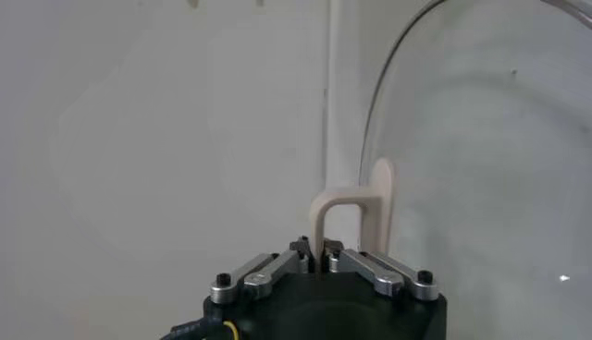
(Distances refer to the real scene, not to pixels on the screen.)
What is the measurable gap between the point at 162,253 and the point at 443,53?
577mm

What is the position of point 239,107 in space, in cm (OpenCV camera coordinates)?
(-10.5, -12.4, 56.0)

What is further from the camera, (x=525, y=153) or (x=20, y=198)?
(x=20, y=198)

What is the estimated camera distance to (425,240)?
0.815 feet

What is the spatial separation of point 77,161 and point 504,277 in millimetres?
631

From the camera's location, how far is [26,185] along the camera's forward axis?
0.53 metres

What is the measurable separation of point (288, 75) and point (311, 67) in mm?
45

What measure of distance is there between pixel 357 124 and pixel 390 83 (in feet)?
0.36

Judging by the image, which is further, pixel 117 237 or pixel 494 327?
pixel 117 237

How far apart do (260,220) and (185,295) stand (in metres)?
0.22

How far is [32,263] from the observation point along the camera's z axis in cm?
56.0

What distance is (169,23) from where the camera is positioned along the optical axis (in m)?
0.52

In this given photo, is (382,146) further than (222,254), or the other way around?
(222,254)

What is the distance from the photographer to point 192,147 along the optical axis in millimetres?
562

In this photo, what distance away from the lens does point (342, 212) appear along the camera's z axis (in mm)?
491

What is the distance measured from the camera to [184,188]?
22.63 inches

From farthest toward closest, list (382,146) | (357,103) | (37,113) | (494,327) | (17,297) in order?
(17,297)
(37,113)
(357,103)
(382,146)
(494,327)

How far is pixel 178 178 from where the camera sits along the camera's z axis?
57.0 cm

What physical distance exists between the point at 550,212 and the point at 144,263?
2.069 feet

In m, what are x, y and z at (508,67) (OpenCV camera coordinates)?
(0.118, -0.059, 0.167)

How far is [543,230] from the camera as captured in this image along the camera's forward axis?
149 mm

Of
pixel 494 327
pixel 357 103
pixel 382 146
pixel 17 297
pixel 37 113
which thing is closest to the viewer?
pixel 494 327

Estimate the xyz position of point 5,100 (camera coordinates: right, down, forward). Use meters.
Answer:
(-0.484, -0.124, 0.504)
